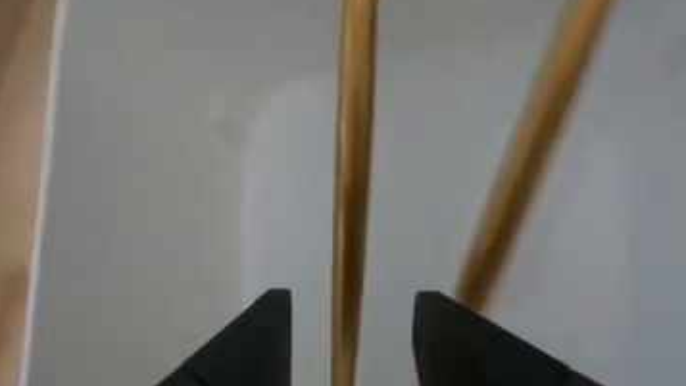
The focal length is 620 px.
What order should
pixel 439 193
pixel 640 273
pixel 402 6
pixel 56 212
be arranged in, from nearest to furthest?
pixel 56 212 → pixel 640 273 → pixel 439 193 → pixel 402 6

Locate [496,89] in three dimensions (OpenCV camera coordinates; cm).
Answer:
(4.5, -3.1, 19.0)

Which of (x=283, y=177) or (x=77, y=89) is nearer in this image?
(x=77, y=89)

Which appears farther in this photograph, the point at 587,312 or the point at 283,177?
the point at 283,177

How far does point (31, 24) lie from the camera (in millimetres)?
251

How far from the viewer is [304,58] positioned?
20.8 cm

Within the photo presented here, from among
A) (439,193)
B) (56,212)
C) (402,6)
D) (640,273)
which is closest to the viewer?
(56,212)

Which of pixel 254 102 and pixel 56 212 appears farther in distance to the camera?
pixel 254 102

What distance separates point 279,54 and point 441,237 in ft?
0.26

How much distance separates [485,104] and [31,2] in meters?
0.19

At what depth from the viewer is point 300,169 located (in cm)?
19.8

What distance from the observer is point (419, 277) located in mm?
178

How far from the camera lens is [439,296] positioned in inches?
4.02

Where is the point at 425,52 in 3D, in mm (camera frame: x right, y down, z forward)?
(26, -44, 200)

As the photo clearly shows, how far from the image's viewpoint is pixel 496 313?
16.9 cm

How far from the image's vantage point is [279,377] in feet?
0.27

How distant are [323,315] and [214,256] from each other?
0.04m

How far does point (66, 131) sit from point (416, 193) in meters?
0.10

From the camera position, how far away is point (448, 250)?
17.8cm

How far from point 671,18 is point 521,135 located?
53 mm

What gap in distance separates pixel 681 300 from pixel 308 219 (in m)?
0.10

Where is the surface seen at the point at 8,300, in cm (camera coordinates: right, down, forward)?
(-11.9, 3.8, 21.2)

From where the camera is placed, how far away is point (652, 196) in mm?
169
